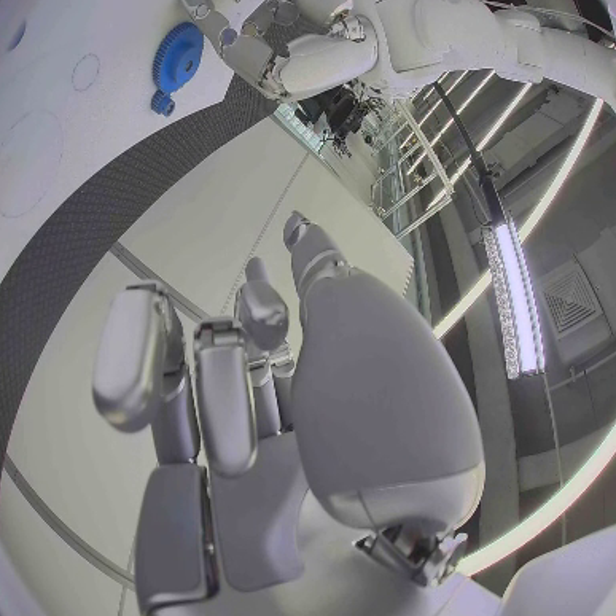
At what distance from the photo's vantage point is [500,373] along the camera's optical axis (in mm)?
1508

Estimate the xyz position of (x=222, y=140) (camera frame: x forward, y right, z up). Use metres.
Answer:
(0.391, -0.191, 0.289)

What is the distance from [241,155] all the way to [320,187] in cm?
42.0

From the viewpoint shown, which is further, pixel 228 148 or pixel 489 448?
pixel 489 448

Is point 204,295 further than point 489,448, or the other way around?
point 489,448

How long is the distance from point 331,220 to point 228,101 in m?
0.836

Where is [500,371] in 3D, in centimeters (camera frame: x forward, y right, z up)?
(151.4, 184.5, -50.9)

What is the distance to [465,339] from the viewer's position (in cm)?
193.2

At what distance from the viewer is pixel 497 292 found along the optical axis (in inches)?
17.87

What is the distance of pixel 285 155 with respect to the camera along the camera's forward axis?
0.969m

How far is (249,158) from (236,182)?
0.116 metres

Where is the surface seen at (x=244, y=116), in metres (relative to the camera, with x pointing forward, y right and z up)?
(0.402, -0.150, 0.347)

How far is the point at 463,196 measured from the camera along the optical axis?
2255 mm

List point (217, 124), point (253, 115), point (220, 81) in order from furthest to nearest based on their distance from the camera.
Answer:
point (253, 115)
point (217, 124)
point (220, 81)

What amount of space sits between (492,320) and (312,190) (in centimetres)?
208.2

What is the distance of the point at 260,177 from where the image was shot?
36.77 inches

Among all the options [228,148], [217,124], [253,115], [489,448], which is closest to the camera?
[217,124]

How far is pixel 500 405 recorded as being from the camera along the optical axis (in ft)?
4.690

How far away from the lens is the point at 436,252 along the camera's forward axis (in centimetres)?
246.9

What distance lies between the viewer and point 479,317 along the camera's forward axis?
183.9cm

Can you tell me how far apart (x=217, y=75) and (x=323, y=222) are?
87.7 centimetres

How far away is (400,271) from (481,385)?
144.1cm

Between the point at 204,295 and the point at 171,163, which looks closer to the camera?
the point at 171,163
